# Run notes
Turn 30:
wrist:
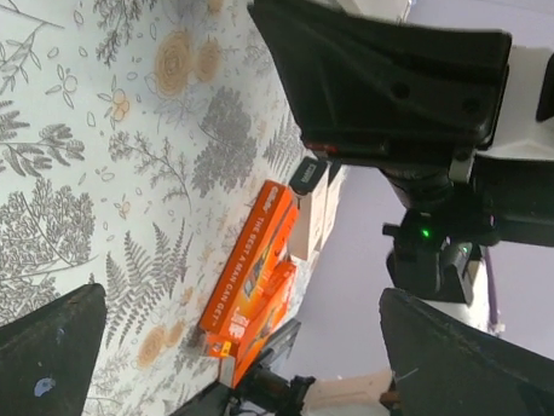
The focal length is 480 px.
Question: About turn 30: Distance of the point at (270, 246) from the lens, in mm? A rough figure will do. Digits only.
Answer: 545

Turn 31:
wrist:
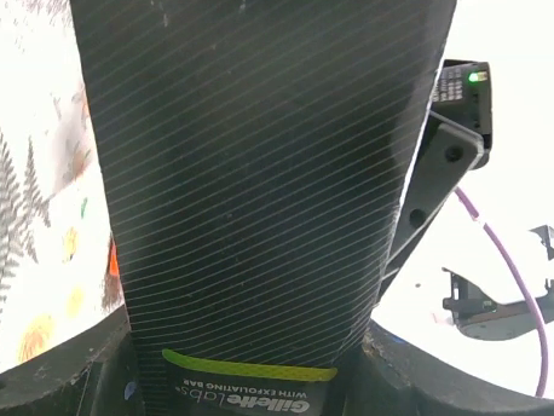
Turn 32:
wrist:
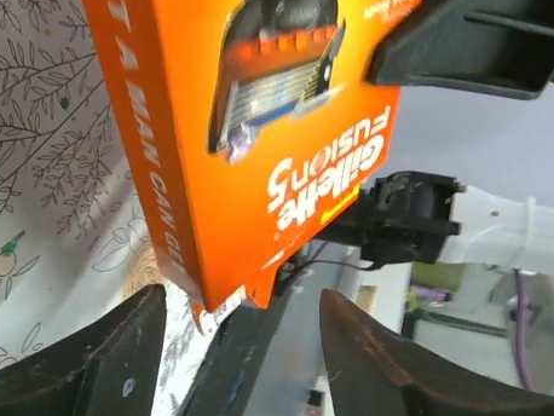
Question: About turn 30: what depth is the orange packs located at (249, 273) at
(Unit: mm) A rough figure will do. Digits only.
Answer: 505

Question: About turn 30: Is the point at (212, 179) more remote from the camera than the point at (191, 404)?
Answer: No

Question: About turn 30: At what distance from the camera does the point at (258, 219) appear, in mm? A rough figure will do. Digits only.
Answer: 508

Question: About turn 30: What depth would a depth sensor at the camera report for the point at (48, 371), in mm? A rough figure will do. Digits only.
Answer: 104

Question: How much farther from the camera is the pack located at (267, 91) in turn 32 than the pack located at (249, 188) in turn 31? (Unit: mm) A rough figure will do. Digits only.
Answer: 39

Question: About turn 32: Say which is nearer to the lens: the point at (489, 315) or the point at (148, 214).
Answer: point at (148, 214)

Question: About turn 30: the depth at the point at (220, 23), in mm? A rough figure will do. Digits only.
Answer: 327

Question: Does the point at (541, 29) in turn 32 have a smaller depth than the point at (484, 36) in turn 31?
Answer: Yes

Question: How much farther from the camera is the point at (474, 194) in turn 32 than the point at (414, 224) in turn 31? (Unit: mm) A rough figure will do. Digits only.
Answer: 232

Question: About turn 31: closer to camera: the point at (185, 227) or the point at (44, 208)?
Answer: point at (185, 227)

